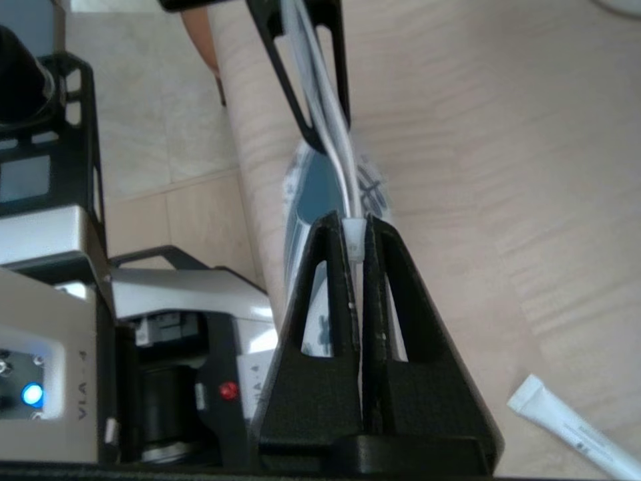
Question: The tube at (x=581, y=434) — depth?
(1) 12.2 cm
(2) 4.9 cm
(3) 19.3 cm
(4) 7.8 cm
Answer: 3

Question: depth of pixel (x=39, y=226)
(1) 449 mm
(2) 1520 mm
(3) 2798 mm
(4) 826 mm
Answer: 1

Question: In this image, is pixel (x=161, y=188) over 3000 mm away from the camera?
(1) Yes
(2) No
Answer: 2

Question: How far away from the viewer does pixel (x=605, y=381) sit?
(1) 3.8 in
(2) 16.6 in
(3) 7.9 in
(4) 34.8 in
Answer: 3

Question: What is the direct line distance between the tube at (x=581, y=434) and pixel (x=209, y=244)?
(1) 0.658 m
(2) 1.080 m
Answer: 2

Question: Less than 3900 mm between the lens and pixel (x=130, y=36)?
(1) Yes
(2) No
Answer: 1

